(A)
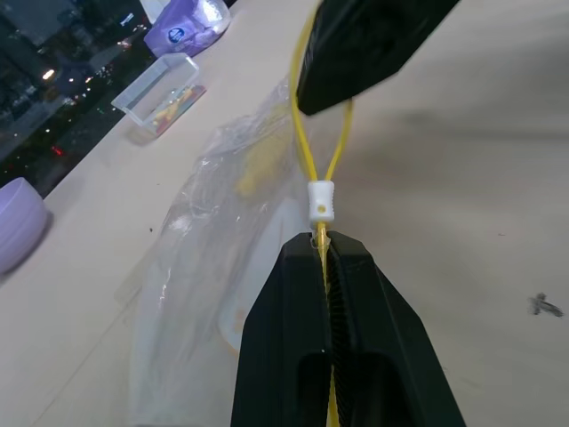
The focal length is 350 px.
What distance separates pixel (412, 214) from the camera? Roughly 149 mm.
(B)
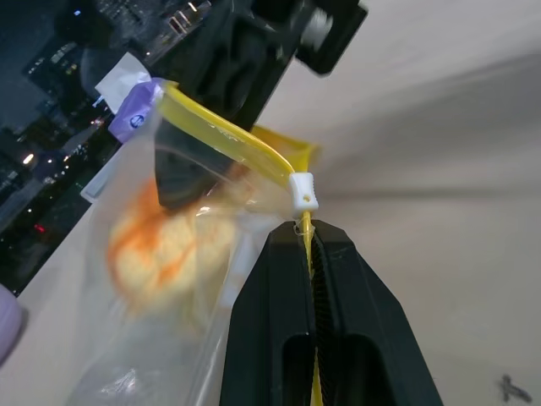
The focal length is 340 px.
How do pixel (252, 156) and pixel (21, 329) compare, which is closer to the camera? Pixel (252, 156).
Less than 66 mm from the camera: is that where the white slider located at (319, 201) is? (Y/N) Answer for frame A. N.
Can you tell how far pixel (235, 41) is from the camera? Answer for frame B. Roughly 115 mm.
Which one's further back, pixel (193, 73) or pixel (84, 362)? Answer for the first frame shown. Pixel (193, 73).
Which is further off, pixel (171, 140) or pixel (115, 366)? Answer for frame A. Pixel (171, 140).
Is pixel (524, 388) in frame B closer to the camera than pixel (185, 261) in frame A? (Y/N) Y.
